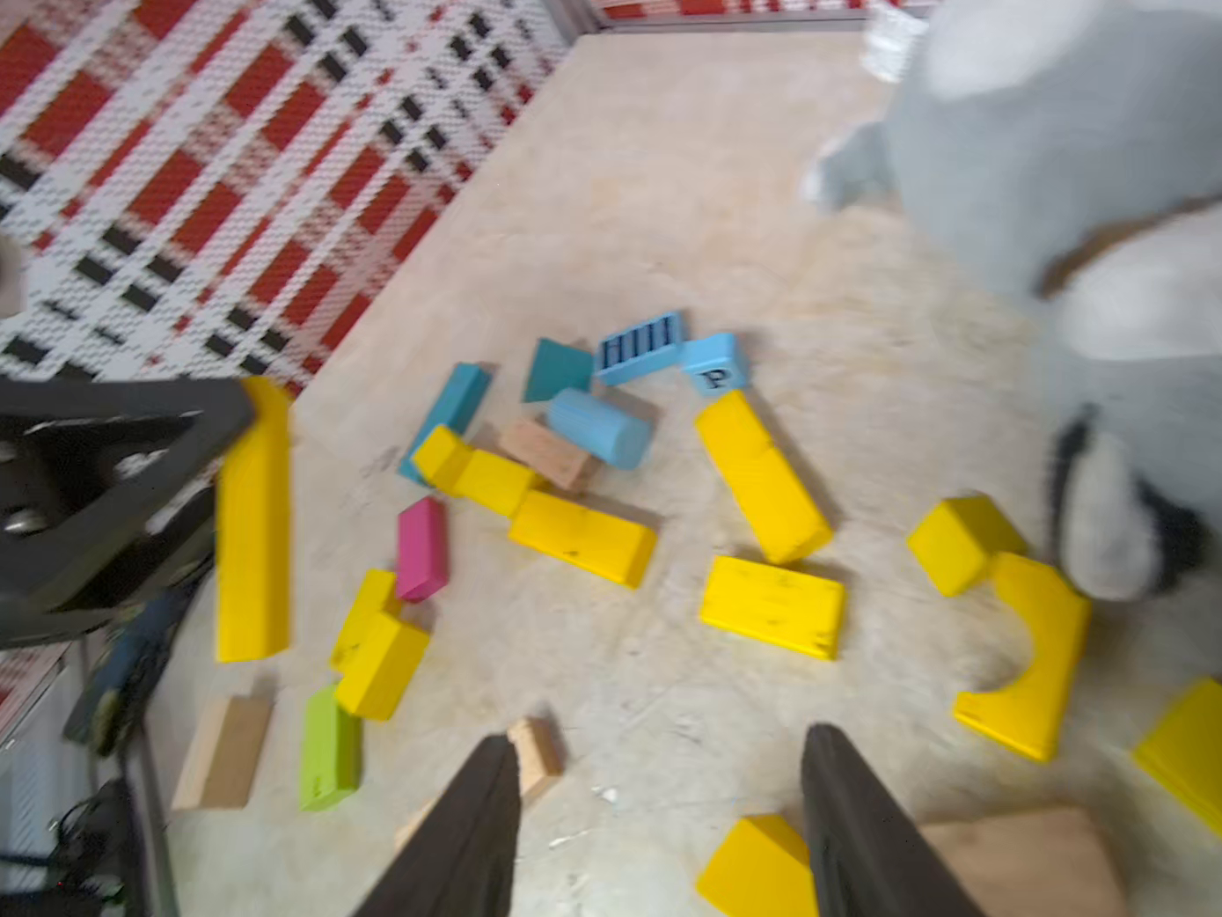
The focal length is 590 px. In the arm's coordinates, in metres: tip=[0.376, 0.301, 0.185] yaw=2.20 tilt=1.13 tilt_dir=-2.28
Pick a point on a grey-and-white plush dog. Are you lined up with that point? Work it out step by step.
Grey-and-white plush dog: pixel (1131, 146)
Spot straight below the gripper: (856, 842)
Error right in the picture: about 0.137 m
Error up in the picture: about 0.168 m
Picture right, in the arm's axes = (cos(yaw), sin(yaw)) = (cos(2.20), sin(2.20)) = (-0.589, 0.808)
Picture up, in the arm's axes = (-sin(yaw), cos(yaw)) = (-0.808, -0.589)
Move = error right * picture right + error up * picture up = 0.137 * (-0.589, 0.808) + 0.168 * (-0.808, -0.589) = (-0.216, 0.012) m
Goal = tip + move = (0.376, 0.301) + (-0.216, 0.012) = (0.160, 0.313) m
Distance to move = sqrt((-0.216)^2 + 0.012^2) = 0.216 m
Lined up (within 0.02 m)? 0.216 >= 0.02, so no
